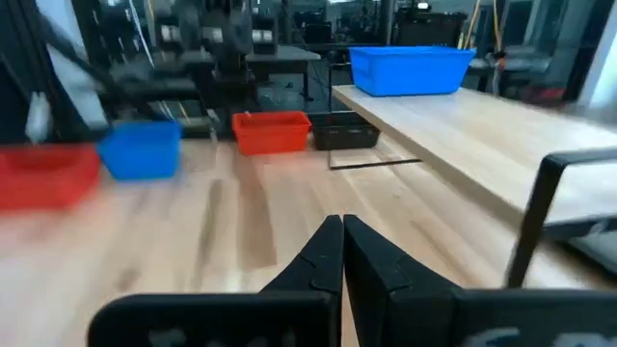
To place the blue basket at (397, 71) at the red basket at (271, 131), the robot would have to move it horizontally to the left in the image.
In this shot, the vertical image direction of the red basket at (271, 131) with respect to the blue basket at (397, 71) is down.
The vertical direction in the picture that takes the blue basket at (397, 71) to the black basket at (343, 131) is down.
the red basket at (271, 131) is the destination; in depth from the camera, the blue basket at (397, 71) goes farther
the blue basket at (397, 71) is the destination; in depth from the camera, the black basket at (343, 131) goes closer
